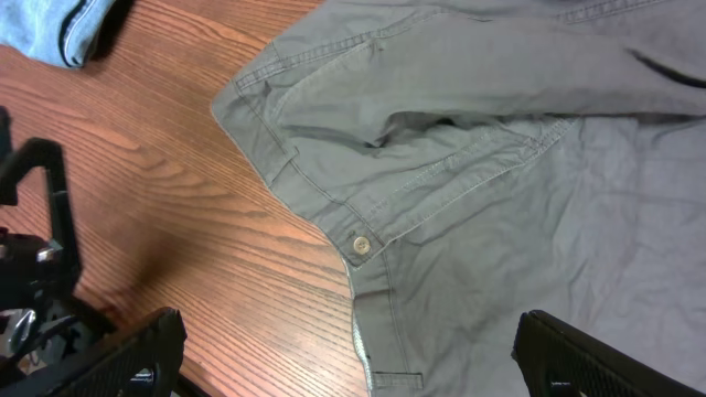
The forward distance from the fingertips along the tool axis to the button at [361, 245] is 20 cm.
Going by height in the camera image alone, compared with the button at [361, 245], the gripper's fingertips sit lower.
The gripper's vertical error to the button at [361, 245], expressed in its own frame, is 10 cm down.
